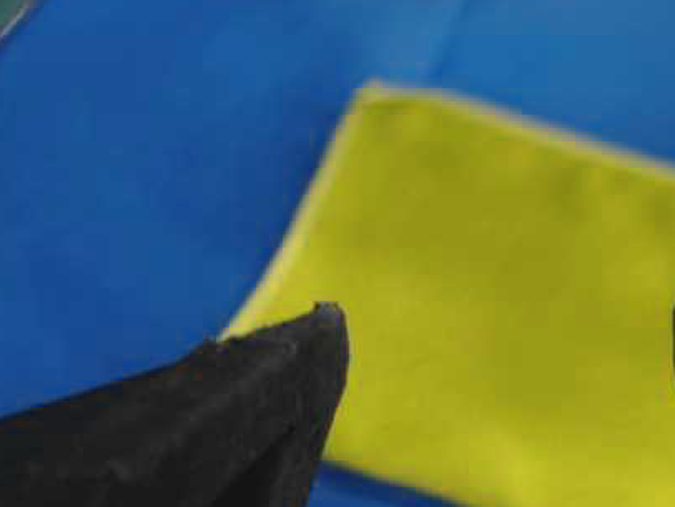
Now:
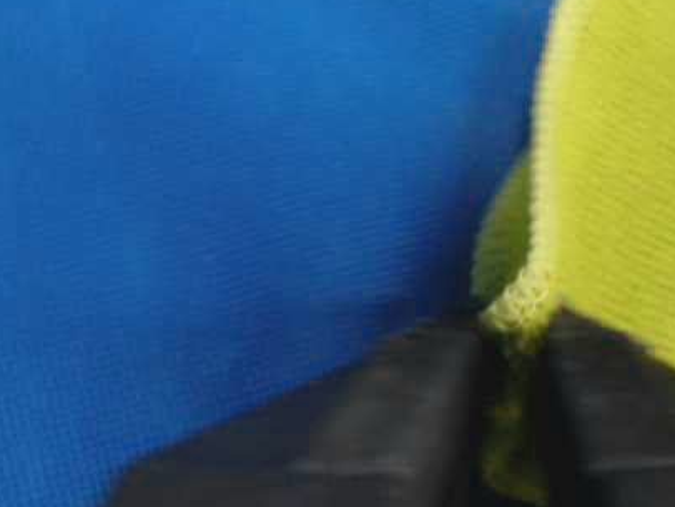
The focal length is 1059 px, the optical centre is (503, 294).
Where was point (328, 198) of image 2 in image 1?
[154, 330]
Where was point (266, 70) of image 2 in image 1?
[120, 274]
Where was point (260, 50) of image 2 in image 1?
[116, 265]
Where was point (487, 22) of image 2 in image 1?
[234, 239]
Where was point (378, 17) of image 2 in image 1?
[177, 242]
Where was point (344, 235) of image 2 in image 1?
[163, 345]
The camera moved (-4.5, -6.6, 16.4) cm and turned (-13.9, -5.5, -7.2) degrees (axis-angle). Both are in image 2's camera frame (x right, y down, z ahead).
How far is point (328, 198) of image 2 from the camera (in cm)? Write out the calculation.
Match in image 1: (154, 330)
Lens distortion: small
Without the rotation = (154, 330) rotated by (13.9, 5.5, 7.2) degrees = (271, 35)
Disparity in y = 35 − 198 = -163 px
Pixels from centre = 35 − 294 = -259 px
Depth = (focal length × move down − pixels from centre × move ahead) / disparity = (1059 × (-6.6) − (-259) × 16.4) / (-163) = (-6989.4 − (-4247.6)) / (-163) = -2741.8 / (-163) = 16.8 cm
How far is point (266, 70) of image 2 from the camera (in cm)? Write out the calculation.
Match in image 1: (120, 274)
Lens distortion: small
Without the rotation = (120, 274) rotated by (13.9, 5.5, 7.2) degrees = (241, -27)
Disparity in y = -27 − 70 = -97 px
Pixels from centre = -27 − 294 = -321 px
Depth = (focal length × move down − pixels from centre × move ahead) / disparity = (1059 × (-6.6) − (-321) × 16.4) / (-97) = (-6989.4 − (-5264.4)) / (-97) = -1725 / (-97) = 17.8 cm
